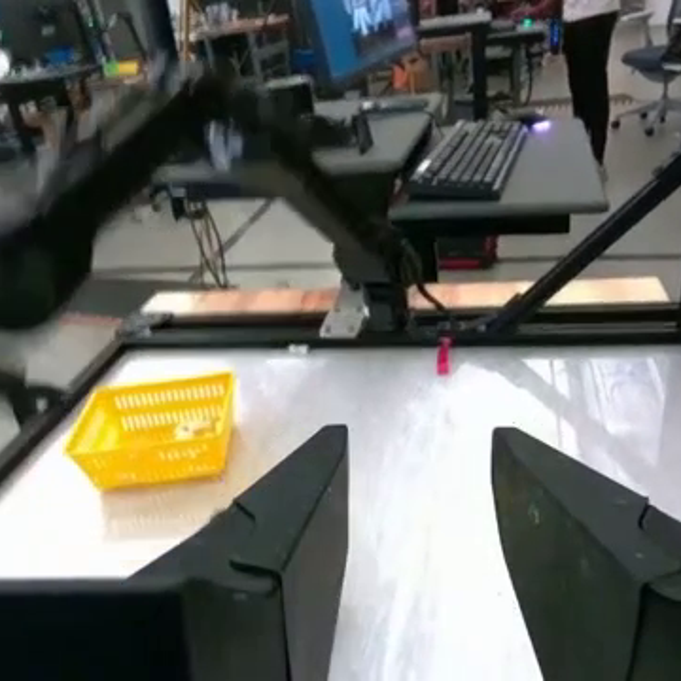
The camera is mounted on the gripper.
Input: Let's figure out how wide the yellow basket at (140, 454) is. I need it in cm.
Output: Close to 15.6 centimeters.
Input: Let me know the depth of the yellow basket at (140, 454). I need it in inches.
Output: I'd estimate 22.5 inches.
